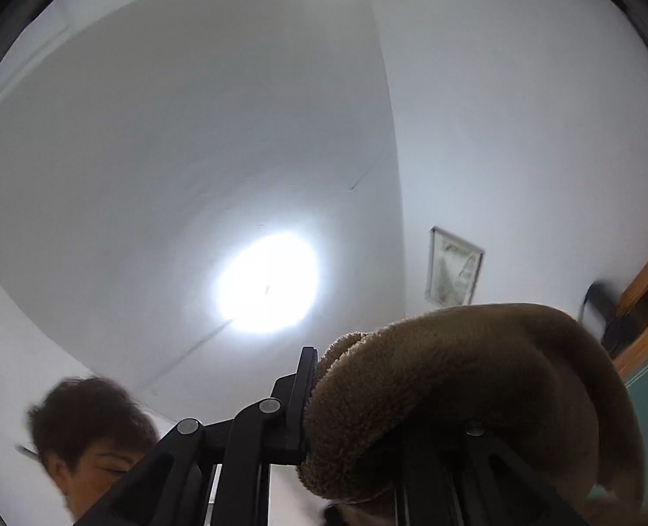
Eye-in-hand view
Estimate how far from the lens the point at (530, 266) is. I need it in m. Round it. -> 1.87 m.
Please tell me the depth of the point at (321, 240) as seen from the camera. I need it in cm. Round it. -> 228 cm.
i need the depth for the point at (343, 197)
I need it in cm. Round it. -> 223 cm.
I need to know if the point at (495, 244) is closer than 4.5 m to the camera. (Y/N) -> Y.
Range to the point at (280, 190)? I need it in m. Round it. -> 1.89 m.
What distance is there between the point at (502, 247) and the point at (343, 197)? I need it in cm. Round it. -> 152 cm.
